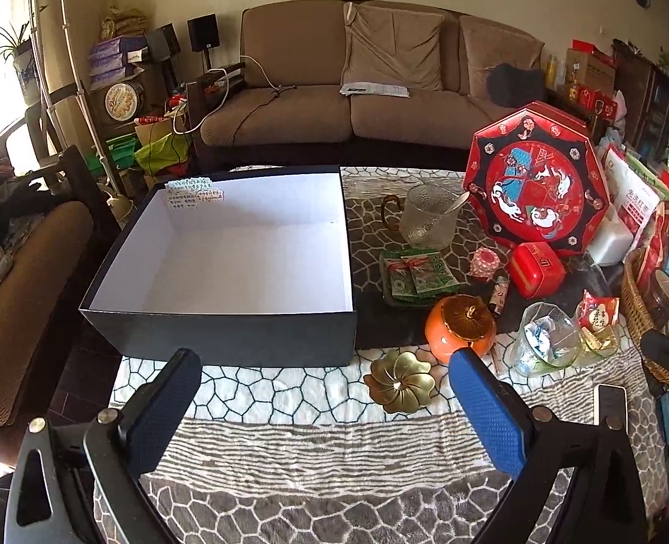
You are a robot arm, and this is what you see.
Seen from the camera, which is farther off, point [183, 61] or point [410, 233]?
point [183, 61]

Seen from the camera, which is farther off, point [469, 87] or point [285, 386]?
point [469, 87]

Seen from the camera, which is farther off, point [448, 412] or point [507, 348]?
point [507, 348]

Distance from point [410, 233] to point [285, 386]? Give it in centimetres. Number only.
30.2

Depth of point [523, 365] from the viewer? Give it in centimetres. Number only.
30.1

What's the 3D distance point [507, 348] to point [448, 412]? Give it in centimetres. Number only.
13.1

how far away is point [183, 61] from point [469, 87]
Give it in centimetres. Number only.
167.9

